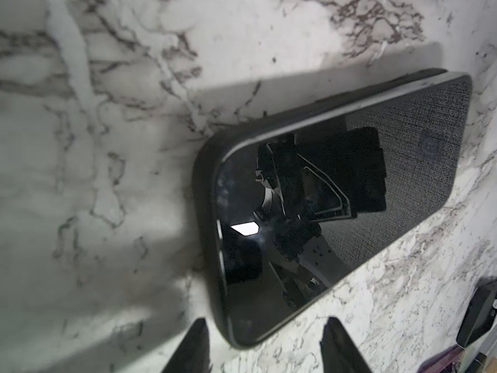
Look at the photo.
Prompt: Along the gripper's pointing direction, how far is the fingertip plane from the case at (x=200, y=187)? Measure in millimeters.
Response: 10 millimeters.

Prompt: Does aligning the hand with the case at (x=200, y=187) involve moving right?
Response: No.

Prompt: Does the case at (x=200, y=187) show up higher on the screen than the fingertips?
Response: Yes.

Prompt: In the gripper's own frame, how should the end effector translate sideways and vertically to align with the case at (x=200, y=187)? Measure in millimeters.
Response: 16 millimeters to the left, then 46 millimeters up.

